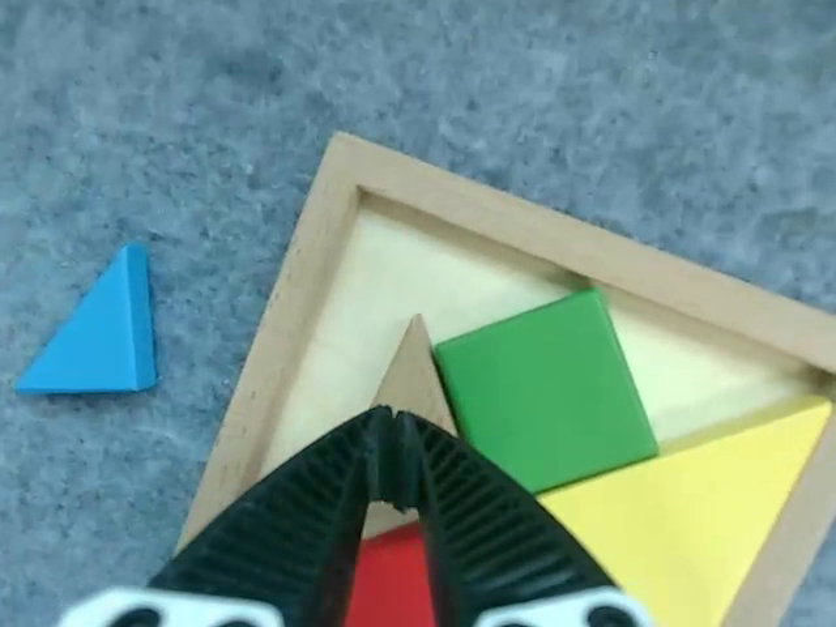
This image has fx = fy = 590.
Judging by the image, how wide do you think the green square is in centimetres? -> about 4 centimeters
